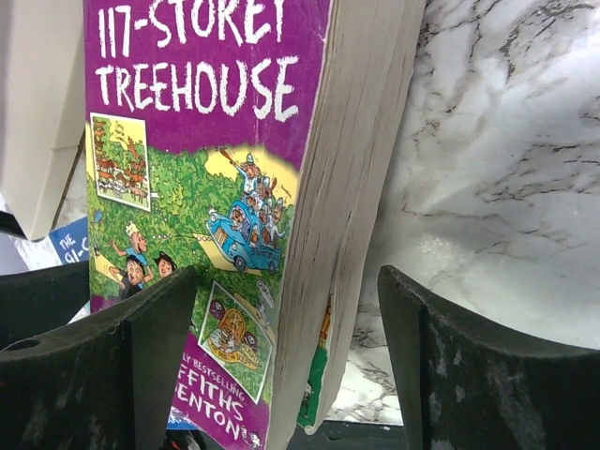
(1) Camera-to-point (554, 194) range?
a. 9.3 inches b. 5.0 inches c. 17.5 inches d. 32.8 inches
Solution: b. 5.0 inches
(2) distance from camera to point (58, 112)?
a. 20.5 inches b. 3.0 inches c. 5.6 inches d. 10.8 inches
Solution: d. 10.8 inches
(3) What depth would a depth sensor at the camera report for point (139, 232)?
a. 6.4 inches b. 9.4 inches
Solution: a. 6.4 inches
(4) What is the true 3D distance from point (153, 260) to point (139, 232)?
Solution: 0.5 inches
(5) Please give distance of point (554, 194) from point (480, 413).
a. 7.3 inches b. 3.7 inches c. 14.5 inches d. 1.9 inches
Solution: b. 3.7 inches
